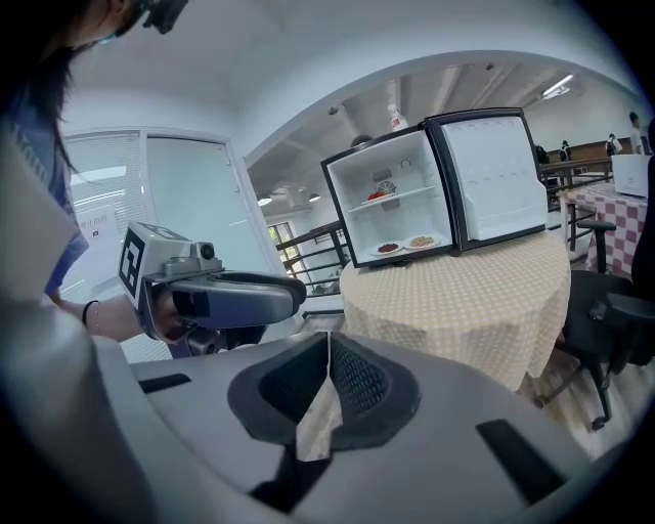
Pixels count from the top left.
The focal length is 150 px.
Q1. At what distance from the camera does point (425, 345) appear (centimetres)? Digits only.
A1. 28.6

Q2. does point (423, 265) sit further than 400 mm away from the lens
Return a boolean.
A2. True

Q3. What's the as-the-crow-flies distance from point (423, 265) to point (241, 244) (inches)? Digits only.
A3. 62.7

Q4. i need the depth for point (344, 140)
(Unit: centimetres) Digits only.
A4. 336.8

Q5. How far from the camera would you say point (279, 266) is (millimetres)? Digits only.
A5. 1775

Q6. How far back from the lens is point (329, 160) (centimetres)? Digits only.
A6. 54.7

